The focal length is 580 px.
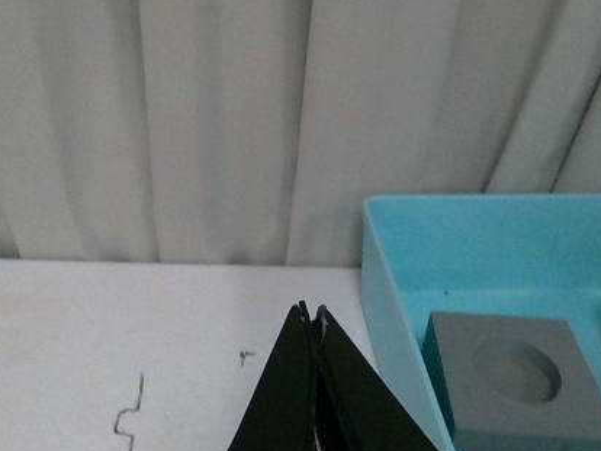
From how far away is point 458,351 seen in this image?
374mm

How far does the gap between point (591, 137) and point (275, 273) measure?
0.937 feet

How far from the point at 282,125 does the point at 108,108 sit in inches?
5.26

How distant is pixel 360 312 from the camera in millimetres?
509

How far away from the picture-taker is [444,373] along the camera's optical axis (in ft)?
1.183

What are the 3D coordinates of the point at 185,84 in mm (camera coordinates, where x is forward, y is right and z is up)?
(408, -84, 102)

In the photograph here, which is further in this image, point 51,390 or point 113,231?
point 113,231

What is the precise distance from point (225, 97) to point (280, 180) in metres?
0.090

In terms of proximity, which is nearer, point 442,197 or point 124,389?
point 124,389

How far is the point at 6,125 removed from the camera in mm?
416

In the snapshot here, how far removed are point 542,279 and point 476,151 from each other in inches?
5.55

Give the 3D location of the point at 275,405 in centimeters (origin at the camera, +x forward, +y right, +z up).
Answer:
(7.5, -0.3, -2.3)

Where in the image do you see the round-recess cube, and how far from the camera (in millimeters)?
[520, 383], 370 millimeters

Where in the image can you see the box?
(536,231)

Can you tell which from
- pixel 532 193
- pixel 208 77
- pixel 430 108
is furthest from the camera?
pixel 532 193

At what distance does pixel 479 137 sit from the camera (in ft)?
1.553

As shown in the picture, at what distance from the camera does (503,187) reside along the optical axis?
0.499m

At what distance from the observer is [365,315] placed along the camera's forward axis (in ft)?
1.641

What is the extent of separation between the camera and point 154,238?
519mm
